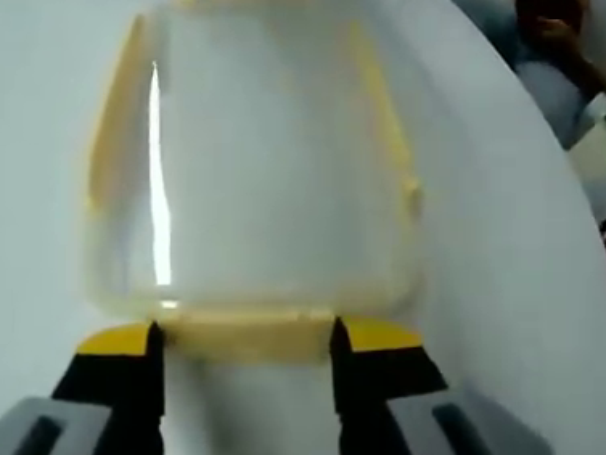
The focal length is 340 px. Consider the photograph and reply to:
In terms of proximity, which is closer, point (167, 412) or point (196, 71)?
point (167, 412)

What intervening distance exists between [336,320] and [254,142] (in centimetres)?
9.2

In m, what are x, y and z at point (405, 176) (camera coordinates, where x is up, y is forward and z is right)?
(0.023, 0.161, 0.051)

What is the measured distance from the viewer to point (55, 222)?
128mm

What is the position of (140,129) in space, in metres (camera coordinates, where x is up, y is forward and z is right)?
(0.048, 0.151, -0.081)

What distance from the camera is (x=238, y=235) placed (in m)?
0.140

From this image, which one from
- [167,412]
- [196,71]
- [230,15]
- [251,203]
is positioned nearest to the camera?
[167,412]

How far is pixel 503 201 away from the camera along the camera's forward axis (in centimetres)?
16.4

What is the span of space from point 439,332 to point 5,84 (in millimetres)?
297

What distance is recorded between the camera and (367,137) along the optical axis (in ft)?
0.547

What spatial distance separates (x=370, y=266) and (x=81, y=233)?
0.418 feet

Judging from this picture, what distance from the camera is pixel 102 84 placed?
15.9cm

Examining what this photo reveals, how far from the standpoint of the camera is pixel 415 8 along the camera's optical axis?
0.733 ft

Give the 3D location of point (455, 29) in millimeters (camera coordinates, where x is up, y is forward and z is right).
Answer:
(148, 220, 131)

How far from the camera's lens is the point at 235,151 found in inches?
6.06

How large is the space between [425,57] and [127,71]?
0.194m

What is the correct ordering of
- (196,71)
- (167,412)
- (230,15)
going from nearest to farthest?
(167,412) → (196,71) → (230,15)

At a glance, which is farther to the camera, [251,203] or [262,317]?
[251,203]

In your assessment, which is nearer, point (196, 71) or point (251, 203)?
point (251, 203)

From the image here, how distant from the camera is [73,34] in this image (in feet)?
0.567

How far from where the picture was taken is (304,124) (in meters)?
0.164

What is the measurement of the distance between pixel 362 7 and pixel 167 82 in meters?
0.157

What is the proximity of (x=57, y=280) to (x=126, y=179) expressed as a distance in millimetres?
58
